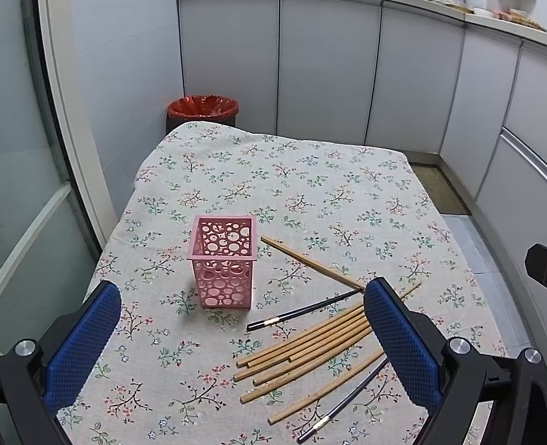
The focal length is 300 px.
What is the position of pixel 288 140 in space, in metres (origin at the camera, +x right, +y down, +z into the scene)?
(0.038, -0.206, 0.747)

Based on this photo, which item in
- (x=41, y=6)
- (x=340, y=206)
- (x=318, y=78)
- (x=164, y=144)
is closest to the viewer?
(x=41, y=6)

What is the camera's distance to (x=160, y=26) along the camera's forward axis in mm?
813

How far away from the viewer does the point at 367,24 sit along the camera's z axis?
94.8 centimetres

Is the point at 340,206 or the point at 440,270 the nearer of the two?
the point at 440,270

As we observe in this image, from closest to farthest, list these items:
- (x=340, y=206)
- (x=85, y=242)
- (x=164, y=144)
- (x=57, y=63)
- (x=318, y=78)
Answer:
(x=57, y=63) < (x=85, y=242) < (x=340, y=206) < (x=164, y=144) < (x=318, y=78)

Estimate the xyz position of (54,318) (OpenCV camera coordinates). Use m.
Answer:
(-0.306, 0.145, 0.335)

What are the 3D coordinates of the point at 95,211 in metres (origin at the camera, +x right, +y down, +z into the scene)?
(-0.282, -0.013, 0.424)

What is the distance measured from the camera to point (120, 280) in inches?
15.70

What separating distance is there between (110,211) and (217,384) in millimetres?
349

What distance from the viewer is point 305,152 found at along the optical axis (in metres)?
0.709

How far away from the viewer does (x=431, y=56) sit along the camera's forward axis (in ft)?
3.280

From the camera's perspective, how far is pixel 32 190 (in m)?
0.289

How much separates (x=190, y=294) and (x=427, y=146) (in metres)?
1.299

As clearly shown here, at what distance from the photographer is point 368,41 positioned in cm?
99.1

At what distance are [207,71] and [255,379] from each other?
3.733 feet

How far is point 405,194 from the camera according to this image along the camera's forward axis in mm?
604

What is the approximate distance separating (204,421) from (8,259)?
282 millimetres

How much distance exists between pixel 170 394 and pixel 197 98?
1.067 metres

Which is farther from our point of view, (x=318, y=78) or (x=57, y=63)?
(x=318, y=78)

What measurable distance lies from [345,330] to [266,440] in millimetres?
169

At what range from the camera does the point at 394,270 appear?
0.448m

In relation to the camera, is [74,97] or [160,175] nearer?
[74,97]
